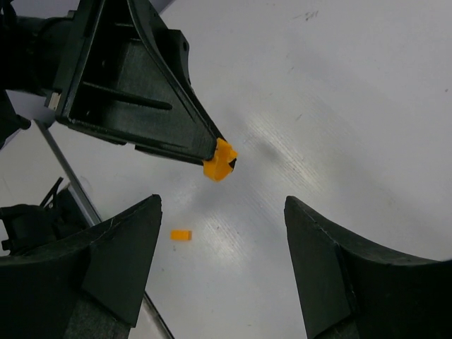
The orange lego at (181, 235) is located 33.0 centimetres from the end effector's fingertips.
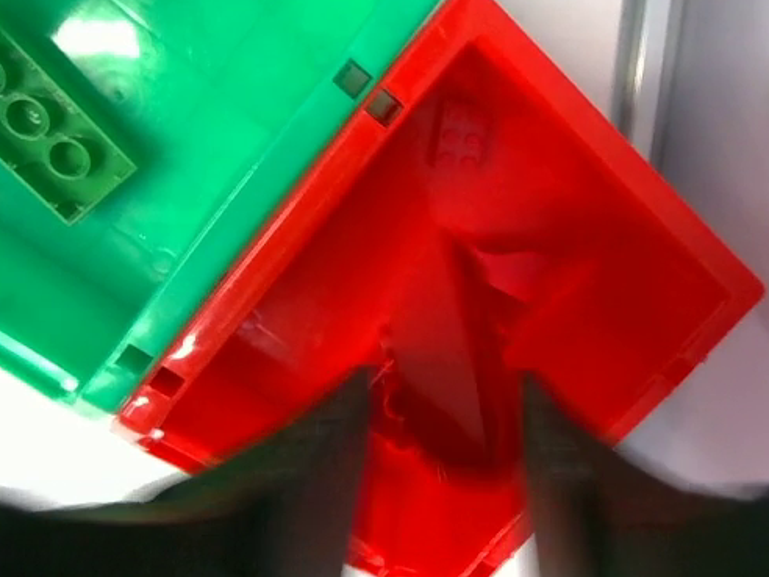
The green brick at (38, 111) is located 16.0 centimetres from the end effector's fingertips.
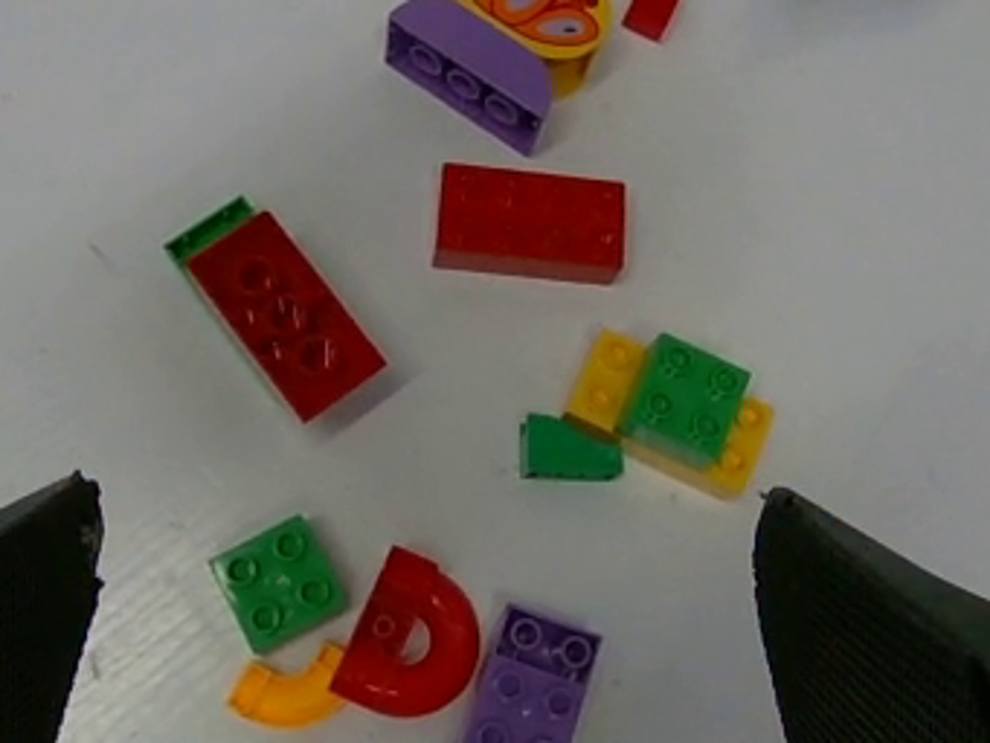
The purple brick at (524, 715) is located 21.3 centimetres from the end effector's fingertips.
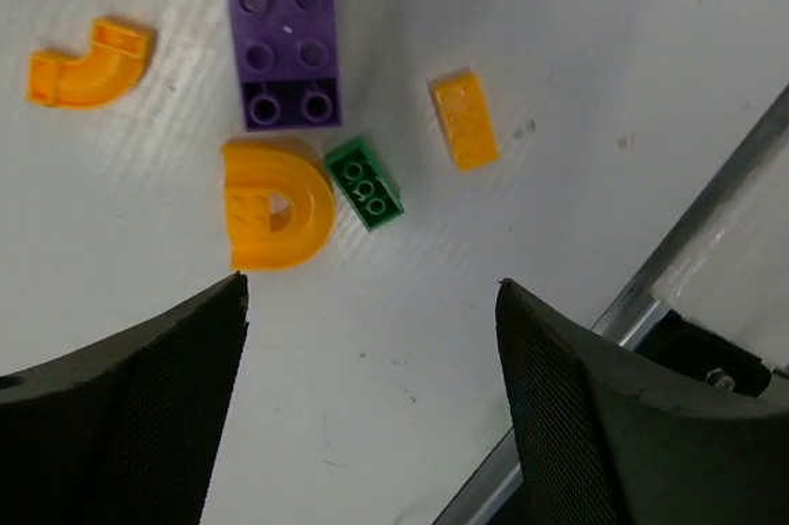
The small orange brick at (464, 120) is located 7.5 centimetres from the end effector's fingertips.
